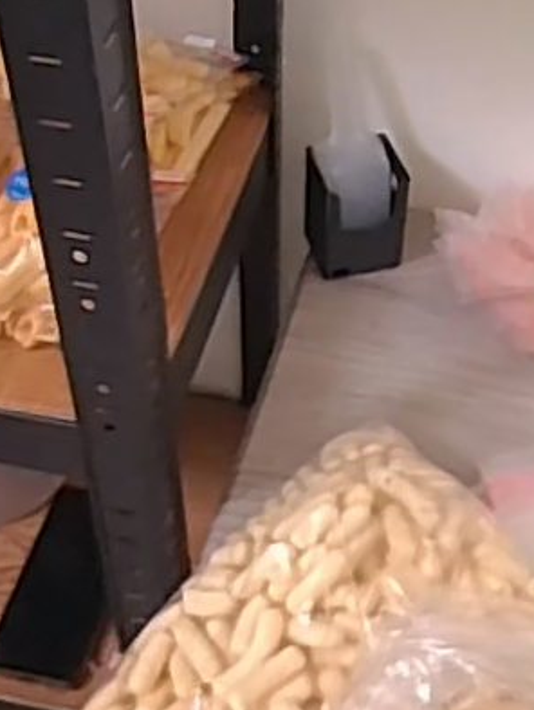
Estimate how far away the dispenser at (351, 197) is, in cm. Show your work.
Edge pixels: (356, 136), (356, 275)
Real size ~ 9.7 cm
Size in the image = 275 - 136 = 139 px
Focal length ~ 1120 px
Depth = focal length * real size / size in the image = 1120 * 9.7 / 139 = 78.2 cm
